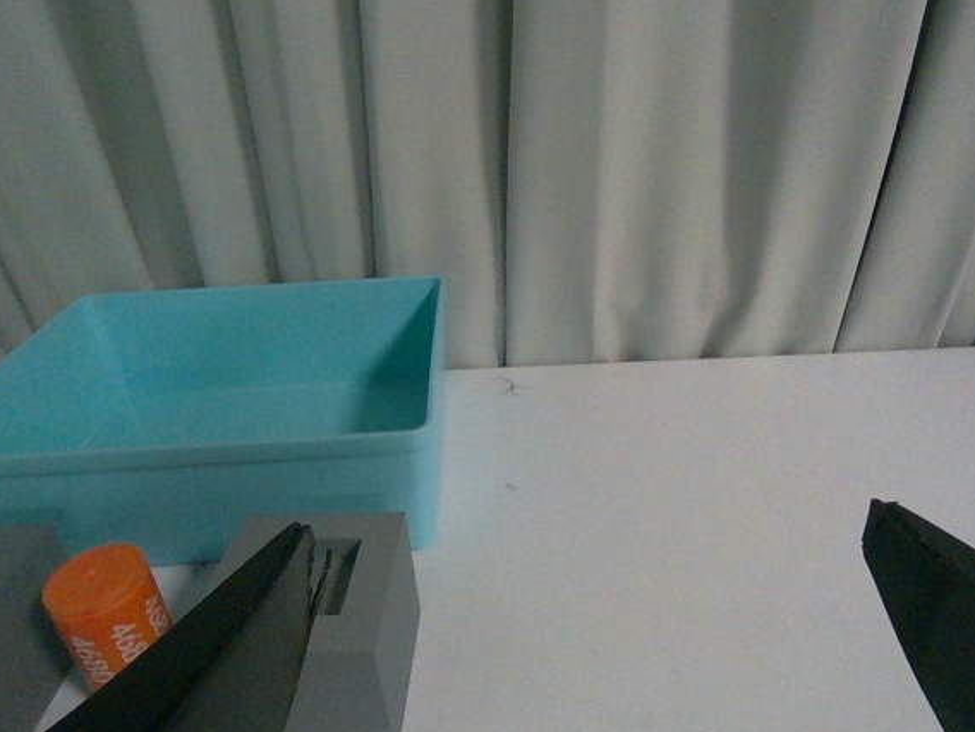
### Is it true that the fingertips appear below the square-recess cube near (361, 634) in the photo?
No.

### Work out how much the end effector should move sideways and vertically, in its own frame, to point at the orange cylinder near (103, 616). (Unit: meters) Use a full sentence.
In the end effector's frame, pointing the fingers straight at the orange cylinder near (103, 616) calls for a shift of 0.202 m left and 0.192 m down.

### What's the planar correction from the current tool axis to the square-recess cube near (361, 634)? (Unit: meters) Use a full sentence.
To center the square-recess cube near (361, 634) on the tool axis, the gripper moves 0.073 m left and 0.180 m down.

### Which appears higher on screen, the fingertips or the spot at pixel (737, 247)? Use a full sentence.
In the photo, the spot at pixel (737, 247) appears higher than the fingertips.

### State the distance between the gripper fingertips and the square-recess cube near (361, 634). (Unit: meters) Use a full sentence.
Right now, the square-recess cube near (361, 634) is 0.232 m from the gripper tips.

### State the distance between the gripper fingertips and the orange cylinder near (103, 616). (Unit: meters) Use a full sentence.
Right now, the orange cylinder near (103, 616) is 0.315 m from the gripper tips.

